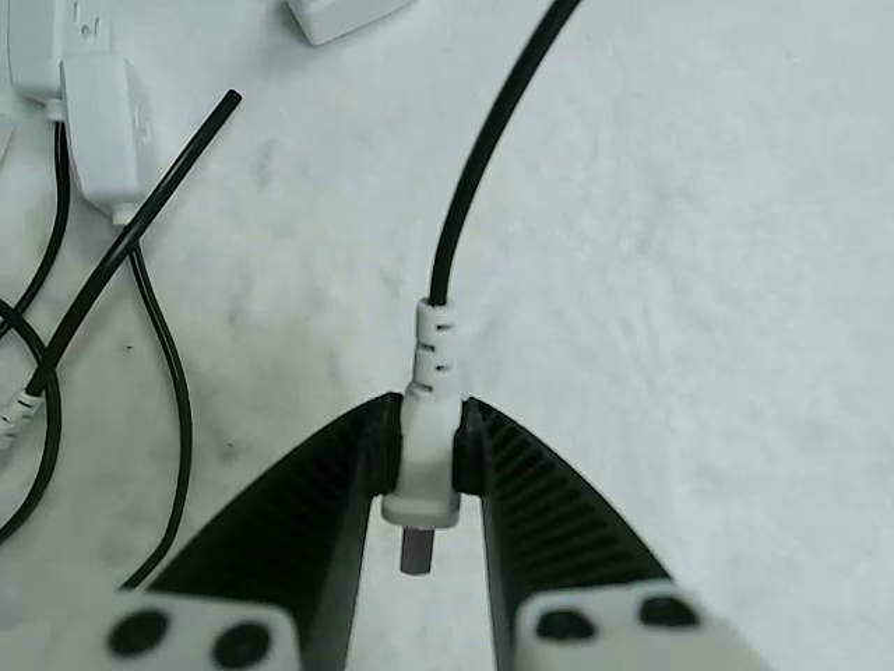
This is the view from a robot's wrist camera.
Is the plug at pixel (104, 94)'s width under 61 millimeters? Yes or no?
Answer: Yes.
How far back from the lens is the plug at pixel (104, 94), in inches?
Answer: About 8.2 inches.
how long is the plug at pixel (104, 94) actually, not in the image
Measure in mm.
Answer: Roughly 57 millimeters at its longest.
